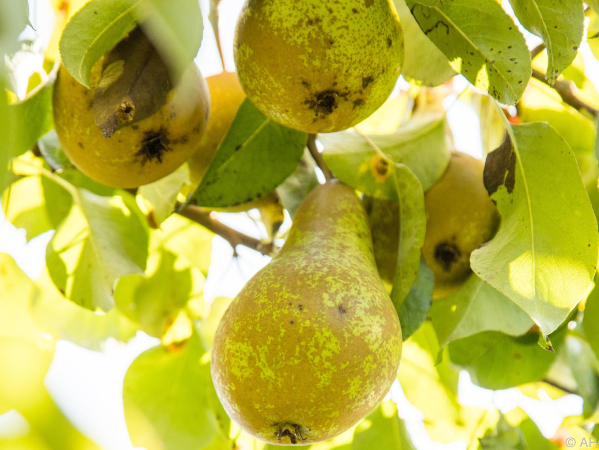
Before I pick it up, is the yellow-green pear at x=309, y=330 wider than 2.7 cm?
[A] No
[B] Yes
[B] Yes
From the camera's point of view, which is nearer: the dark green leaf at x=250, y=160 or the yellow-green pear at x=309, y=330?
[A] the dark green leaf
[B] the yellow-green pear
[B] the yellow-green pear
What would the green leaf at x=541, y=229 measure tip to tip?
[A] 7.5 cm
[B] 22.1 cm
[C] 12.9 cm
[A] 7.5 cm
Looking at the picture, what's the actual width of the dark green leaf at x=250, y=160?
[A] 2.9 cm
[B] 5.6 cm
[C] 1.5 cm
[A] 2.9 cm
